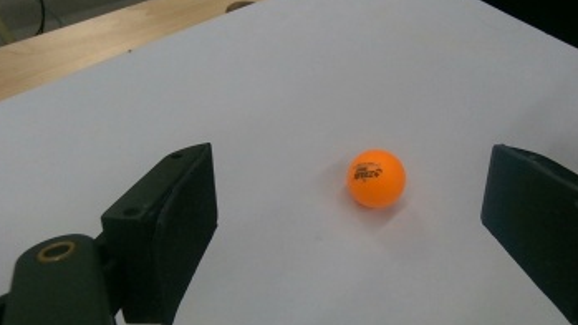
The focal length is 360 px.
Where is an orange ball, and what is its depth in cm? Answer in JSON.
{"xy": [375, 173], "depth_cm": 23.2}
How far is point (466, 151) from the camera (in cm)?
30.3
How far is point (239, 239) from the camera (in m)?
0.234
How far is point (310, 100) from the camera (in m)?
0.320
